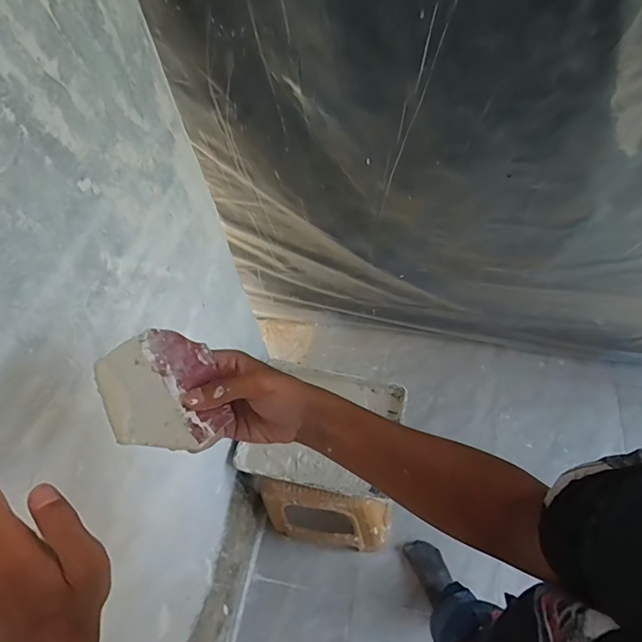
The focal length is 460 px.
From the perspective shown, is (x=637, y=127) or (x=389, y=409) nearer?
(x=637, y=127)

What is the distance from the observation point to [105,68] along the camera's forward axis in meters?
0.492

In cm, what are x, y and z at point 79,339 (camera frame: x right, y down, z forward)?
(-26.5, 2.0, 51.2)

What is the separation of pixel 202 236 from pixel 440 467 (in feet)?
1.728

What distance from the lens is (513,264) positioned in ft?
3.533

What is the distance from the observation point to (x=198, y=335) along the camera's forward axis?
0.775 m

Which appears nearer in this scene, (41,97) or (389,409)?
(41,97)

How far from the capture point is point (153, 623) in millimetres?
801

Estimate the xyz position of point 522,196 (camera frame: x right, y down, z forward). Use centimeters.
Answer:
(35.5, -22.1, 80.3)

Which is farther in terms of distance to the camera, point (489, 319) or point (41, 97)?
point (489, 319)

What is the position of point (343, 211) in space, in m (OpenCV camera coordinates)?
(0.050, -0.239, 1.003)

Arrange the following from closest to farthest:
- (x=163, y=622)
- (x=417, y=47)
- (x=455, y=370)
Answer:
(x=417, y=47) < (x=163, y=622) < (x=455, y=370)

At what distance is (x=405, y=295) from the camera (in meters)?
1.340

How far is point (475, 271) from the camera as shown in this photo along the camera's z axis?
3.771ft

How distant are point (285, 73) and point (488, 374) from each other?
1.243m

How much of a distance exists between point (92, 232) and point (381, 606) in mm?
1208

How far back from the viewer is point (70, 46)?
1.452 feet

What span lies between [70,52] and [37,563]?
43.8 cm

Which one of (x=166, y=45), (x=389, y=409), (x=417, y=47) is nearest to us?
(x=417, y=47)

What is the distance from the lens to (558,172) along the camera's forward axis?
703 mm

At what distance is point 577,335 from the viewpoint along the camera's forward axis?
1355 mm

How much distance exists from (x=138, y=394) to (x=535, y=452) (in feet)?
4.624

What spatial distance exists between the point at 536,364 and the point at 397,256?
2.358 feet
